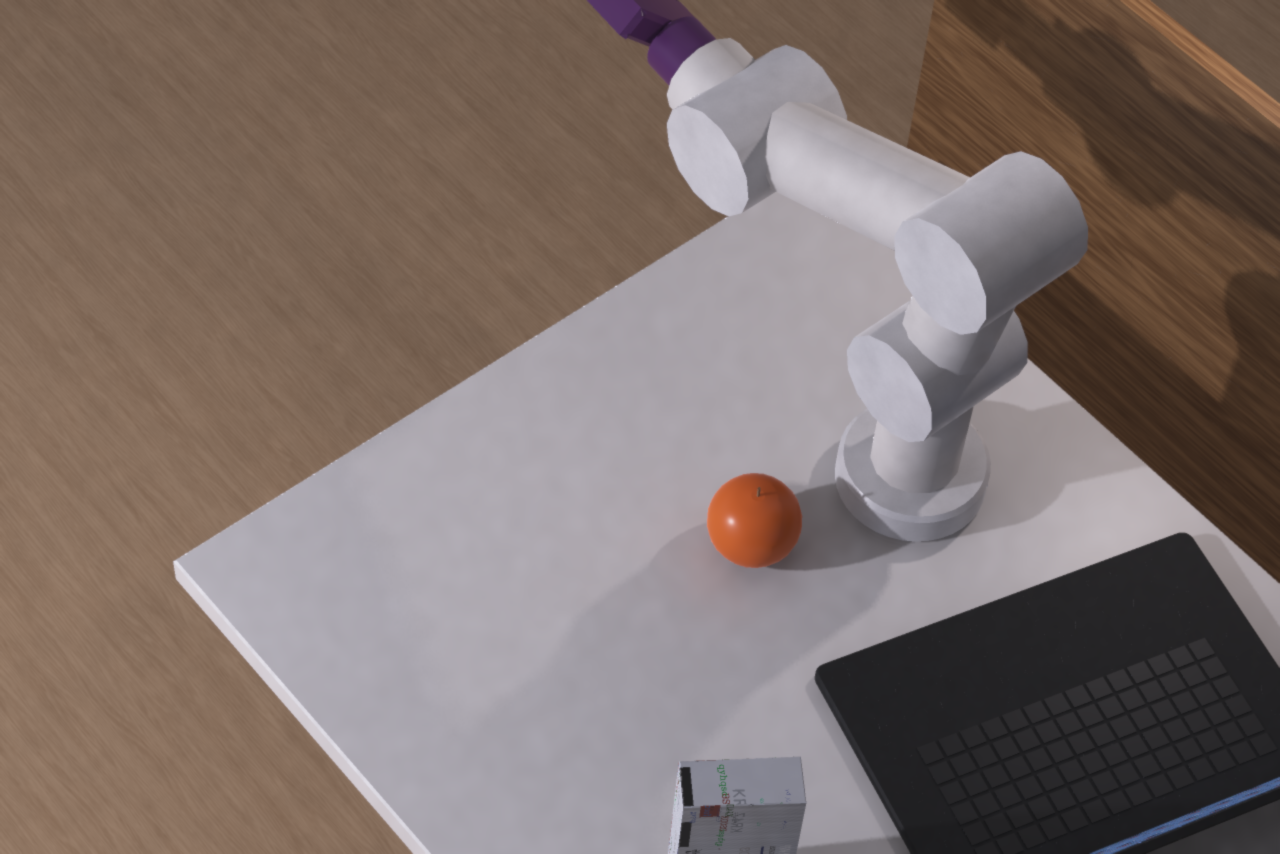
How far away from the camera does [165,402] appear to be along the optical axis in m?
3.466

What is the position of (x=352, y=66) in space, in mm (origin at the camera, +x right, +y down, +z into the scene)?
(-392, -492, 3812)

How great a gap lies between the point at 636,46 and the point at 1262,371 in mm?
1611

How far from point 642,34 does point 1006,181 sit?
0.349 metres

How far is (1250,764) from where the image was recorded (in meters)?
2.187

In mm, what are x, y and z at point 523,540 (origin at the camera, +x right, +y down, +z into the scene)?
(-96, 93, 2293)

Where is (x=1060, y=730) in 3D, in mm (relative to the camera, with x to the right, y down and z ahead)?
(331, 239, 2197)

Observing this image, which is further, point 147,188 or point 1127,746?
point 147,188

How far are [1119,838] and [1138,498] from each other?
33.1 cm

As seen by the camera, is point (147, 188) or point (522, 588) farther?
point (147, 188)

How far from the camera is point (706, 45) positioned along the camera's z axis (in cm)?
220.2

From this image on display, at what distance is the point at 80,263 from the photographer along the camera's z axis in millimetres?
3589

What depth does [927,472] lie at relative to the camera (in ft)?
7.457

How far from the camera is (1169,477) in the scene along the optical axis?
8.589 feet

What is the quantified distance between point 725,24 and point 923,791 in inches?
75.96

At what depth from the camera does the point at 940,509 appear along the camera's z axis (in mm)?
2288

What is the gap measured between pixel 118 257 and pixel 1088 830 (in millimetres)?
1849

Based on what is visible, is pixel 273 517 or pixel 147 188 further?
pixel 147 188

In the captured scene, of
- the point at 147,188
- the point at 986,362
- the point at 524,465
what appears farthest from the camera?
the point at 147,188

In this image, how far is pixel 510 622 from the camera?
88.42 inches

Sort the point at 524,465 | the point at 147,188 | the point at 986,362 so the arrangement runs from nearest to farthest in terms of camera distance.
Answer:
1. the point at 986,362
2. the point at 524,465
3. the point at 147,188

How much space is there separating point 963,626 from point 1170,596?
6.90 inches

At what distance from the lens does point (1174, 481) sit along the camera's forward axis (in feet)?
8.579
